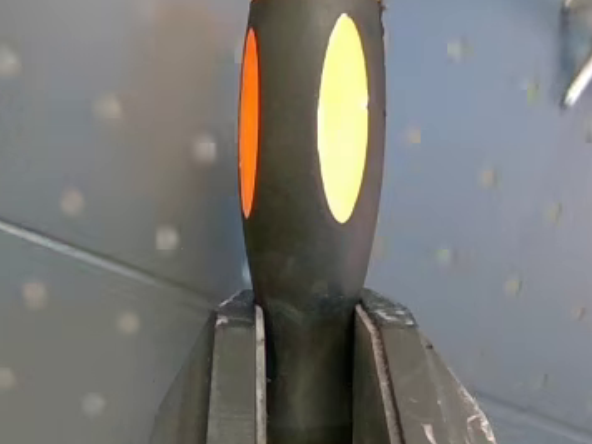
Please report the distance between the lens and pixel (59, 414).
16.6 centimeters
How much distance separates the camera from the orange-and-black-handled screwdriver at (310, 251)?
11.2 centimeters
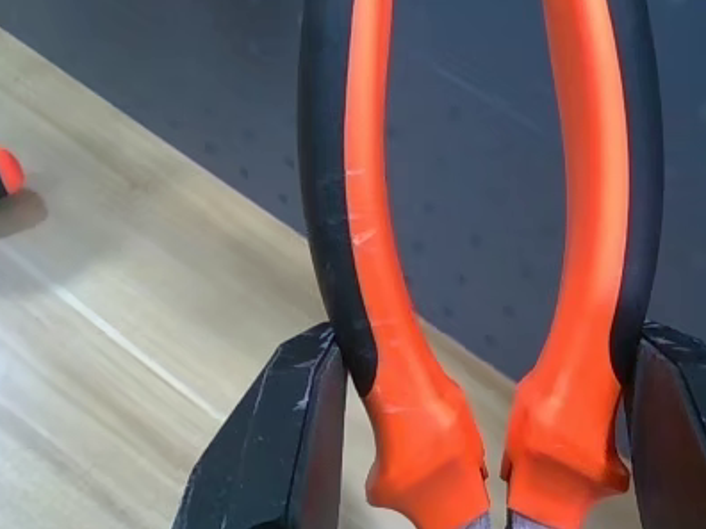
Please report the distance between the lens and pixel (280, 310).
32.5 centimeters
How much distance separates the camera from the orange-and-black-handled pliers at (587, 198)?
10.6 centimeters
